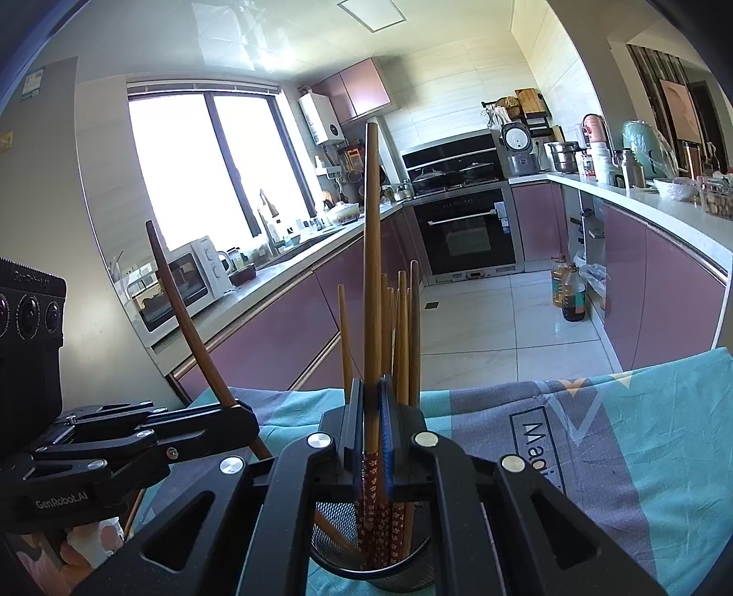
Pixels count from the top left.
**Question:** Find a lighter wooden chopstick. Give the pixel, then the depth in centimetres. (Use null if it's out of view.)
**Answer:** (x=372, y=257), 13.8 cm

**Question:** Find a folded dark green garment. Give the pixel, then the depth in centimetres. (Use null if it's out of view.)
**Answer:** null

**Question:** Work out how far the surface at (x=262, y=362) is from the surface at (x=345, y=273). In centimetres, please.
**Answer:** 67.9

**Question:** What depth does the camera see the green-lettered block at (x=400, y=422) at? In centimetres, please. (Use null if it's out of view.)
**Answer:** null

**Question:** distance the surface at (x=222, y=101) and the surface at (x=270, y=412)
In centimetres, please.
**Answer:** 223.9

